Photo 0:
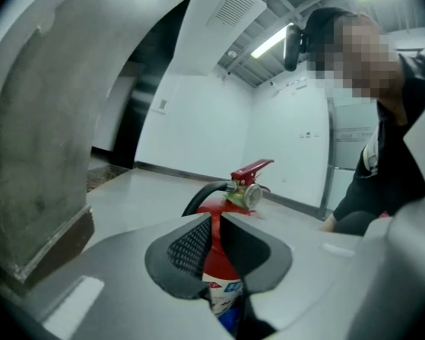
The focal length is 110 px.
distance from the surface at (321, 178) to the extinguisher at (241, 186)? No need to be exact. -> It's about 2.0 m.
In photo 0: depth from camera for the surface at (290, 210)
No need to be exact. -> Close to 1.6 m.
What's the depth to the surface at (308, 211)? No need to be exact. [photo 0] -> Somewhere near 1.4 m.
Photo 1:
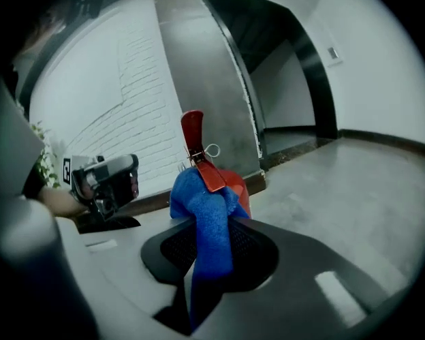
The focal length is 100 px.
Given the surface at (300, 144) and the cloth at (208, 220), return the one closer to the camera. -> The cloth at (208, 220), I think.
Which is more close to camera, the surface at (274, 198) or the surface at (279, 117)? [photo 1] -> That's the surface at (274, 198).
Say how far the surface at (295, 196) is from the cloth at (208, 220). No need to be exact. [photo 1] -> About 0.7 m.
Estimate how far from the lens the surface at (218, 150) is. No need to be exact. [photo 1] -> Its depth is about 0.6 m.
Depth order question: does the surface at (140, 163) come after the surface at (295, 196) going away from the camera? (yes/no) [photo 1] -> yes
